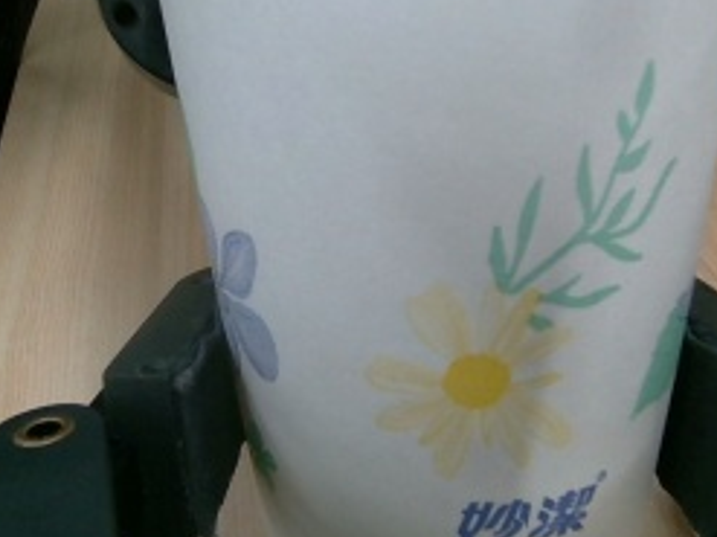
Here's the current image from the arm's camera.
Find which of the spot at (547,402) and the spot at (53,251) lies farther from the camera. The spot at (53,251).
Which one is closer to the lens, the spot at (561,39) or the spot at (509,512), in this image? The spot at (561,39).
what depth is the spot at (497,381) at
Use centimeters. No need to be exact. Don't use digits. Six centimetres.
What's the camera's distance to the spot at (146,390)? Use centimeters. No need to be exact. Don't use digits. Seven centimetres.
